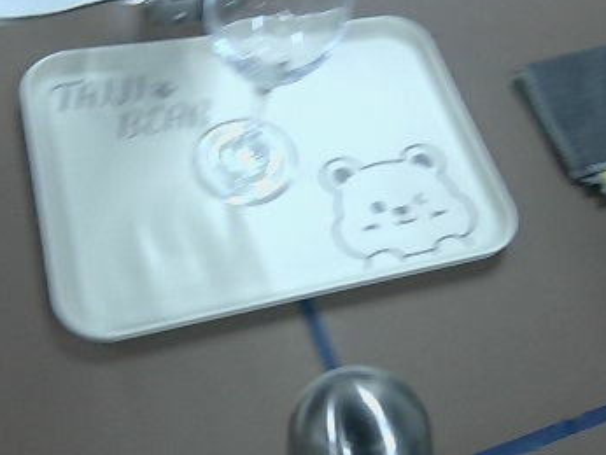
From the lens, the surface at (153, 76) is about 547 mm away.
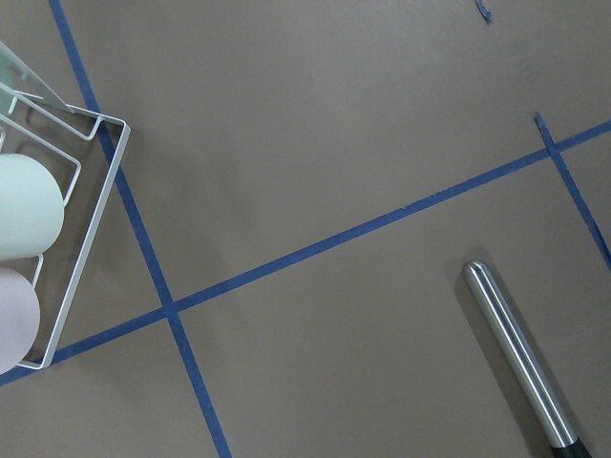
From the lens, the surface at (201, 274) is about 405 mm away.
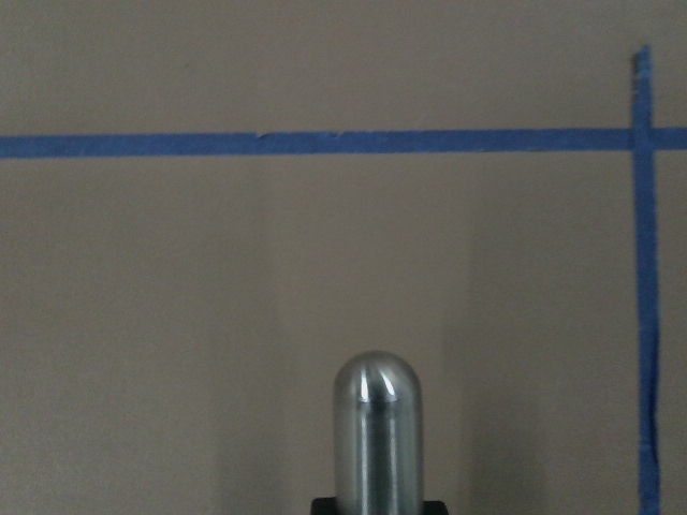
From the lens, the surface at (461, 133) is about 217 mm away.
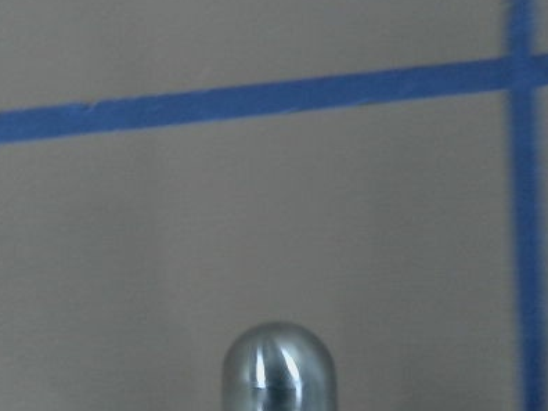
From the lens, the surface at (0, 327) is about 200 mm away.
